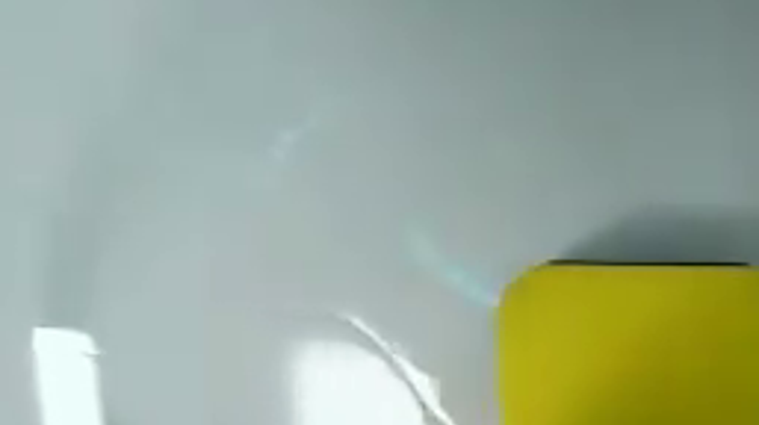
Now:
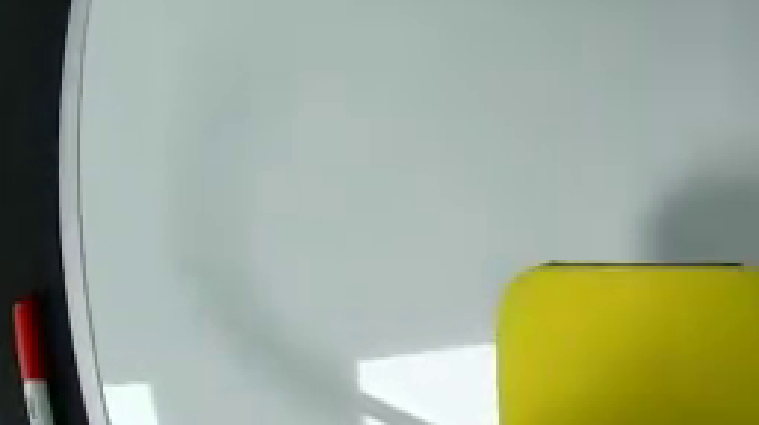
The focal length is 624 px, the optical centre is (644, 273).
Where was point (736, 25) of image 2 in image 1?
[264, 316]
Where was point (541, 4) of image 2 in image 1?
[121, 253]
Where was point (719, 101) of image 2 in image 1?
[244, 406]
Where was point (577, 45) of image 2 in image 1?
[141, 309]
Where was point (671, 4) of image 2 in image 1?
[211, 278]
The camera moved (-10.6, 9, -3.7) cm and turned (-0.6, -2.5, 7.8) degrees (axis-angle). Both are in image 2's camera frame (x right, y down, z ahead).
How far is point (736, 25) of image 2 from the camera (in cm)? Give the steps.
Match in image 1: (264, 316)
Lens distortion: too large to triangulate
Depth by eye ≈ 16.5 cm
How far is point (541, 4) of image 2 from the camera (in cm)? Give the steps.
Match in image 1: (121, 253)
Lens distortion: too large to triangulate
Depth by eye ≈ 16.8 cm
